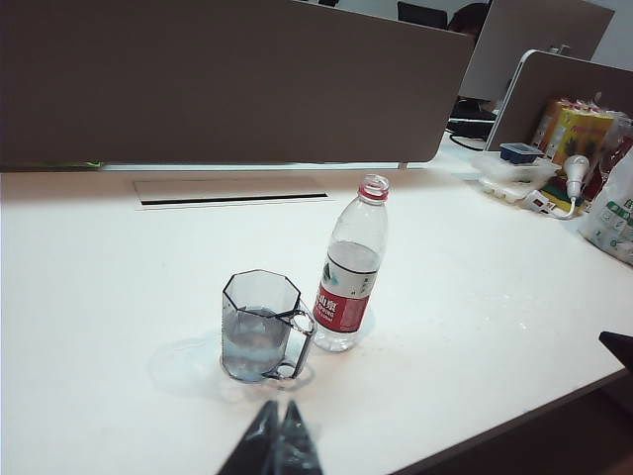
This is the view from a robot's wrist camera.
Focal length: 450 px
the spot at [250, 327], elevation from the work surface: 8.1 centimetres
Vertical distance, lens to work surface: 39.8 centimetres
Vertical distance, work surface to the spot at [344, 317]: 5.7 centimetres
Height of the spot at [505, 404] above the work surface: 0.0 centimetres
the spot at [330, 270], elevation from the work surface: 11.3 centimetres
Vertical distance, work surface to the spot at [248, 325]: 8.4 centimetres
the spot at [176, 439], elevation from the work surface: 0.0 centimetres
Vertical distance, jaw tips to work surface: 31.8 centimetres
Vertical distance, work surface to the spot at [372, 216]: 19.2 centimetres
